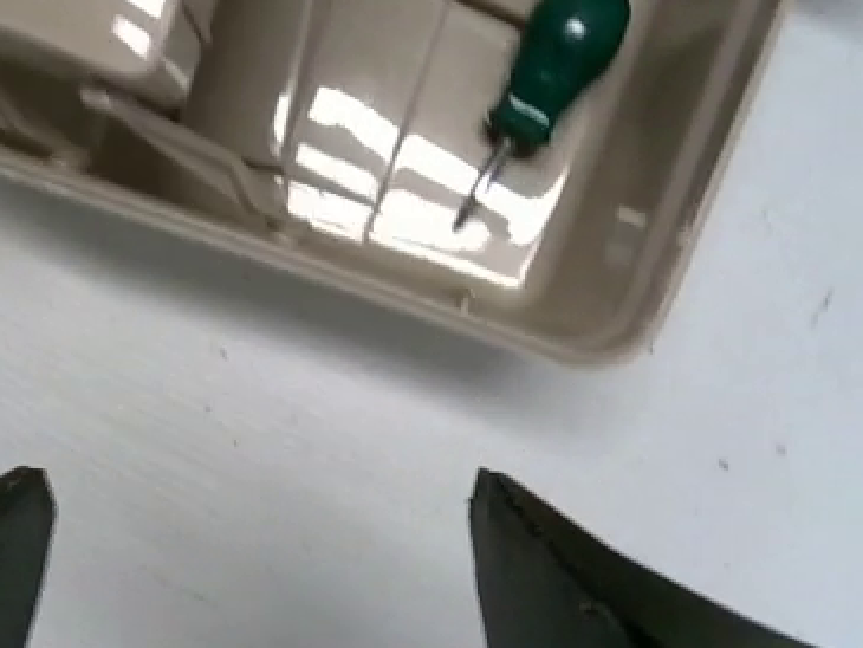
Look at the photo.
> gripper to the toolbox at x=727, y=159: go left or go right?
right
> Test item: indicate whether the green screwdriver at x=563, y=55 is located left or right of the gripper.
right
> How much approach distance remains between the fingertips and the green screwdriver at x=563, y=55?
20.8 centimetres
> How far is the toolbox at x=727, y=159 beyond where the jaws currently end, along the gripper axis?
11.9 centimetres
